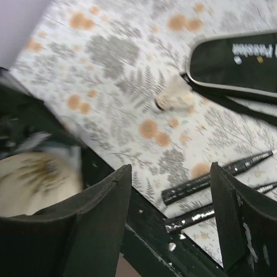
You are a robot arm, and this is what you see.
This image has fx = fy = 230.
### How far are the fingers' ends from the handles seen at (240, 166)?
0.261 metres

